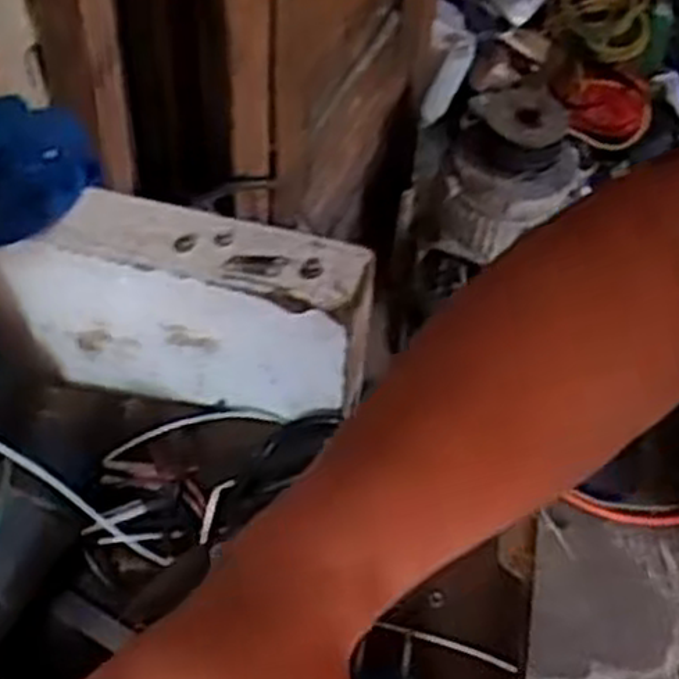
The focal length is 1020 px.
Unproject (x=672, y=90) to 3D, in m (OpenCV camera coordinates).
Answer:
(0.550, -0.410, 1.738)

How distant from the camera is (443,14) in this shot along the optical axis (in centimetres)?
154.8

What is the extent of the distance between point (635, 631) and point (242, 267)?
103.3cm

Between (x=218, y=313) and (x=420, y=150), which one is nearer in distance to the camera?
(x=218, y=313)

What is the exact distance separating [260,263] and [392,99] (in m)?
0.814

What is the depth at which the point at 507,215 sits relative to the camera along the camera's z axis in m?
1.392

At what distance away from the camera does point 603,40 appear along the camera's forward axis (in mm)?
1705

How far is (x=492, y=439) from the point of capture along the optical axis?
0.334m

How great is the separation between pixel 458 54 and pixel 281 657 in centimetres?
146.8

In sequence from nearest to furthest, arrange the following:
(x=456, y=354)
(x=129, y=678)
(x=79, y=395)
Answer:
(x=129, y=678)
(x=456, y=354)
(x=79, y=395)

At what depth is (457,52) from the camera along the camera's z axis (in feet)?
5.241

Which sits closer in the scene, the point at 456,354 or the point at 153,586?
the point at 456,354

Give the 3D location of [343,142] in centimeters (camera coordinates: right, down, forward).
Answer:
(0.5, -25.3, 132.1)

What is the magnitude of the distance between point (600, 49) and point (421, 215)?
1.553ft

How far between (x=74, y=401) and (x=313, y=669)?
0.463m

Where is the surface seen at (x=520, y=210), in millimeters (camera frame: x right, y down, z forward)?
(241, -173, 1390)

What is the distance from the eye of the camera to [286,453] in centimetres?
63.8

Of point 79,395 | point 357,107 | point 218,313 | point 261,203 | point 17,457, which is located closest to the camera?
point 17,457

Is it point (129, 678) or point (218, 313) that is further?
point (218, 313)

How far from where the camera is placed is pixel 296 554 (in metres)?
0.276

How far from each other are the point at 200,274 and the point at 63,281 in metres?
0.095

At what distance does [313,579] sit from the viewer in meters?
0.269

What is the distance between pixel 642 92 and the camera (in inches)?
67.96
